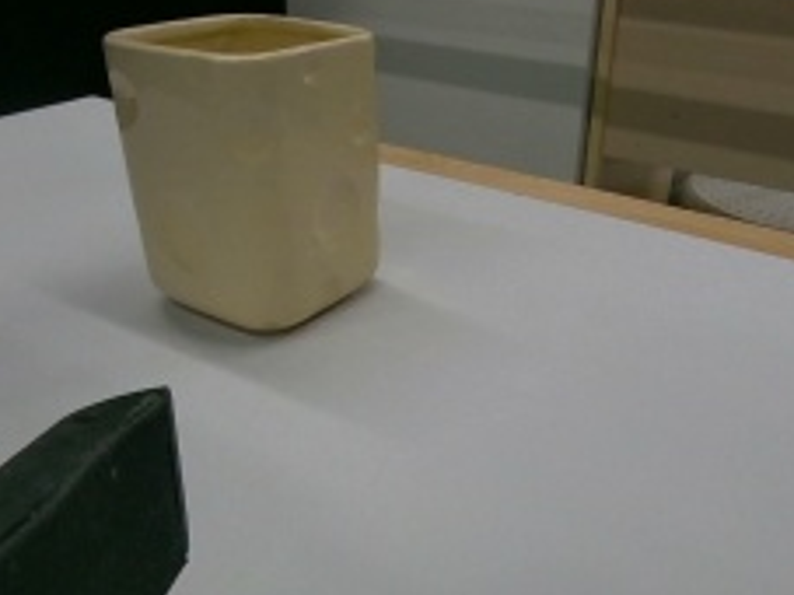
The cream square ceramic cup seen at <243, 89> — depth?
Answer: About 25.3 centimetres
From this photo, how wide is the cream square ceramic cup seen at <243, 89>?
Answer: About 9.5 centimetres
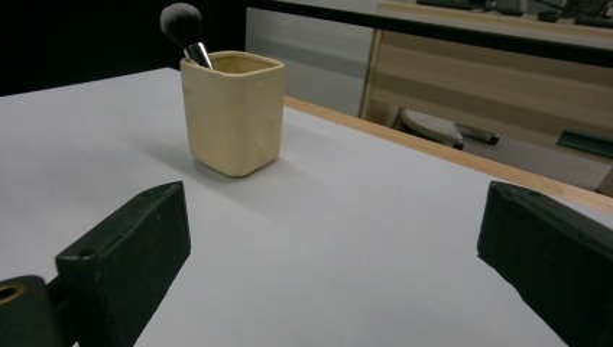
The cream square ceramic cup seen at <233, 93> — depth?
Answer: About 27.3 centimetres
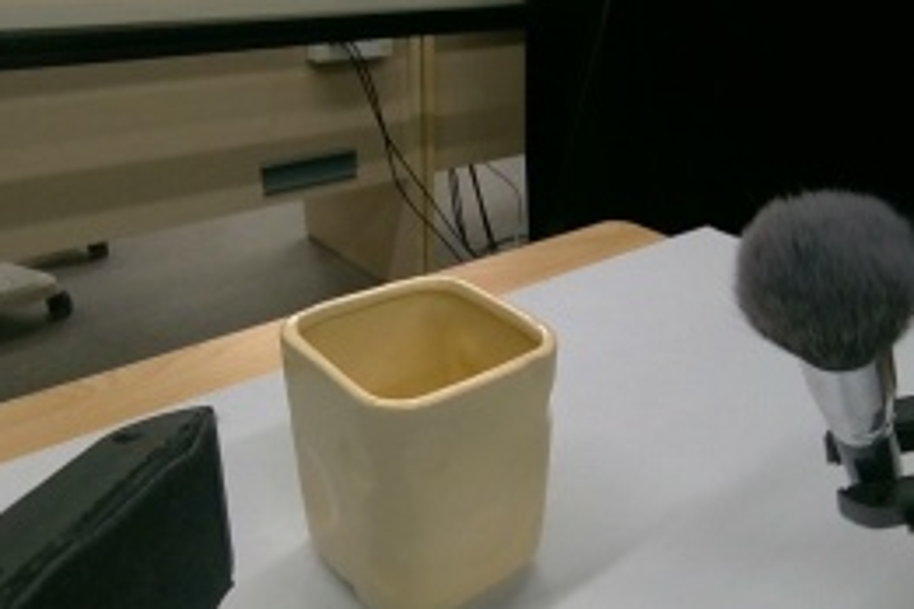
The cup seen at <418, 362> — depth?
Answer: About 33.0 centimetres
